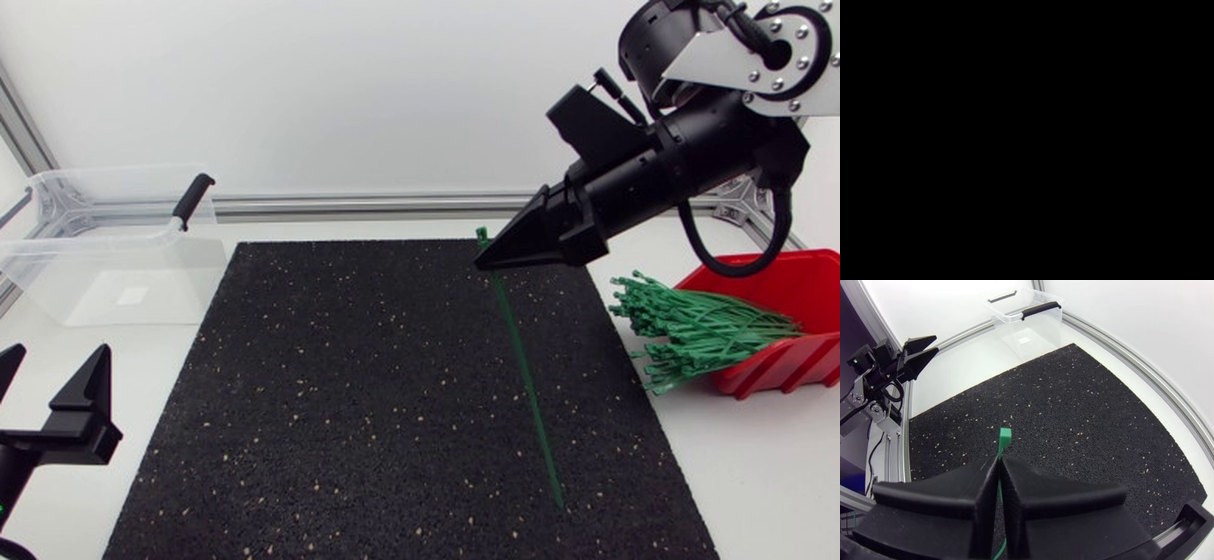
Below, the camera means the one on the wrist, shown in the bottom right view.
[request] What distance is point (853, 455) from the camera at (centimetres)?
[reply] About 98.0 centimetres.
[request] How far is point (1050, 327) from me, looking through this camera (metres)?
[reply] I'd estimate 0.483 metres.
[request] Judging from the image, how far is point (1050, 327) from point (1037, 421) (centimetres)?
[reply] About 30.1 centimetres, straight-line.
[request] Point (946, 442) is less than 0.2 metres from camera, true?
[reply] No
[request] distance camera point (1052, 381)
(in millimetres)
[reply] Roughly 452 millimetres from the viewpoint.
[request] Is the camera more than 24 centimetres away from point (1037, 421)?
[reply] Yes
